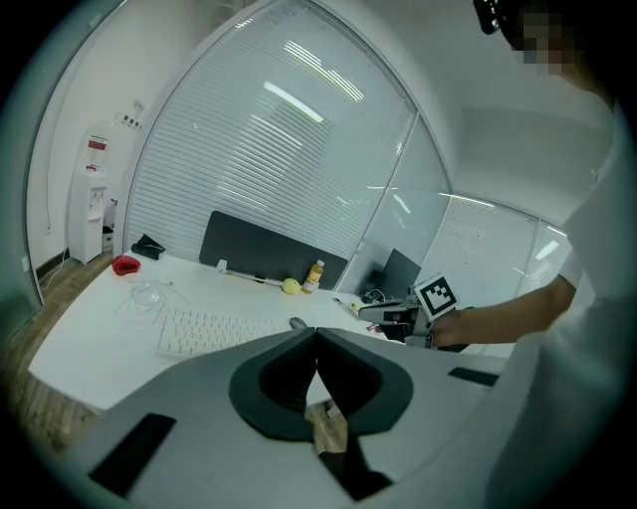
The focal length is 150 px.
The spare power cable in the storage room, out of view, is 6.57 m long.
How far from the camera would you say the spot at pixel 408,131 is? about 0.775m
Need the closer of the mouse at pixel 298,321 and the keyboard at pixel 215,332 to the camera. the keyboard
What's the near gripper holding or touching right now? Nothing clear, its jaws look empty
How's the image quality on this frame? Fisheye view, dark corners, a bit soft
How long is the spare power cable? 6.57 m
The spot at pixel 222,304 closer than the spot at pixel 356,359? nope
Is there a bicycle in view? No, there's no bicycle in view.
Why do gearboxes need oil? Oil cuts friction and wear between the gear teeth and carries heat away.
